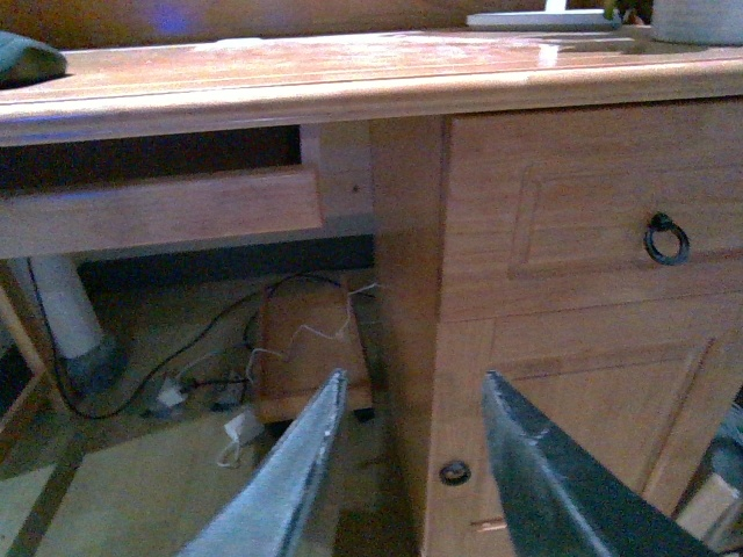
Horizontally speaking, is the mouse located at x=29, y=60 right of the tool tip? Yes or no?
No
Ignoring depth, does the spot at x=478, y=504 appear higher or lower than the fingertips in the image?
Lower
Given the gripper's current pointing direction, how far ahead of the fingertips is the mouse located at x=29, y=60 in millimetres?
About 301 millimetres
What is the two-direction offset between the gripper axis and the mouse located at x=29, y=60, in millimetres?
Left 263 millimetres, then up 43 millimetres
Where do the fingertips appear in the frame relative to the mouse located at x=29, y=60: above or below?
Below
